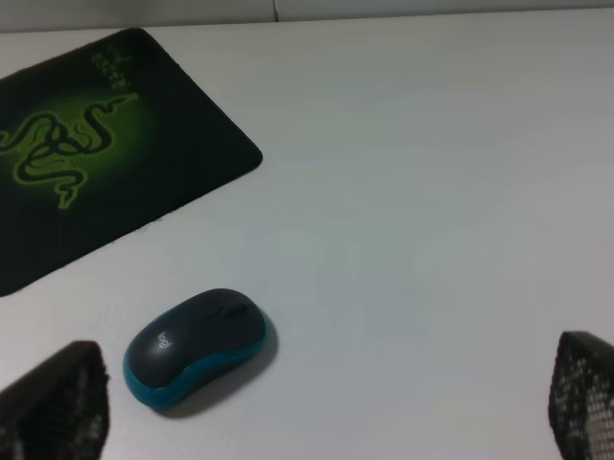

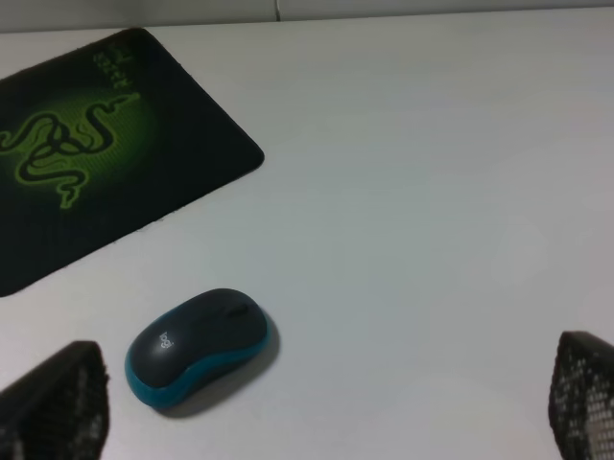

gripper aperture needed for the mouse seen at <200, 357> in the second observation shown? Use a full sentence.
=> The mouse seen at <200, 357> in the second observation shown is approximately 0.055 m in width.
